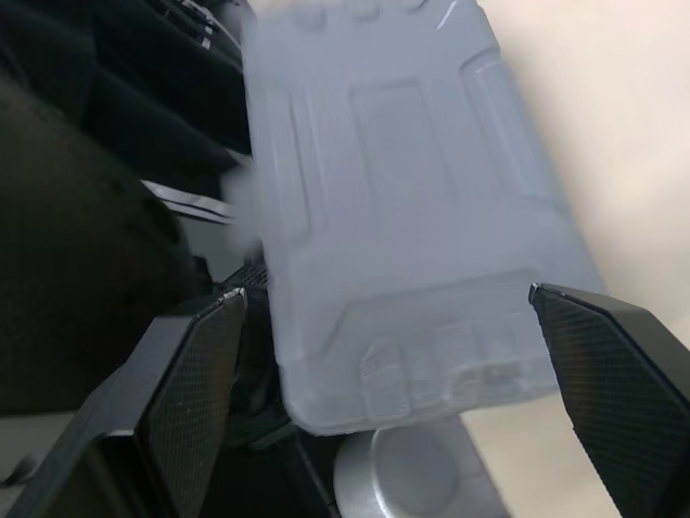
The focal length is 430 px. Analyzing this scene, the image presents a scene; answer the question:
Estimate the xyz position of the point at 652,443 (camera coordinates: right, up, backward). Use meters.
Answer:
(0.045, -0.027, -0.062)

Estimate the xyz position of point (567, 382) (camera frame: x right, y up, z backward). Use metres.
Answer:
(0.045, -0.025, -0.086)

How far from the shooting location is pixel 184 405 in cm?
6.6

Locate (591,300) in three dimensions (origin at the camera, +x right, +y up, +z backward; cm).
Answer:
(4.7, -0.8, -8.1)

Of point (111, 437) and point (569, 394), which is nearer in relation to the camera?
point (111, 437)

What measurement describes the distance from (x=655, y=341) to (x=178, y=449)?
0.075 metres

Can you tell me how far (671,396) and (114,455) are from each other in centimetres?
7.6

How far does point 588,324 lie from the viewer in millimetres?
78

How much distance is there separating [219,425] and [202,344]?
0.060 ft

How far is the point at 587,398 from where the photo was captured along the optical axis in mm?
79

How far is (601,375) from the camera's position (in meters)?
0.074

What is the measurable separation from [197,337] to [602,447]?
0.236 feet

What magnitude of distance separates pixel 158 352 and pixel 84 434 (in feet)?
0.049

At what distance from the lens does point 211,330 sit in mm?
79

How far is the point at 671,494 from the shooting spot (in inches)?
2.39

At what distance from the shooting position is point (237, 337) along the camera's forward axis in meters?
0.096

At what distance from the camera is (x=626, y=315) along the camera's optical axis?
73 millimetres

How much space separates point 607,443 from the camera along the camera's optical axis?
7.2 cm
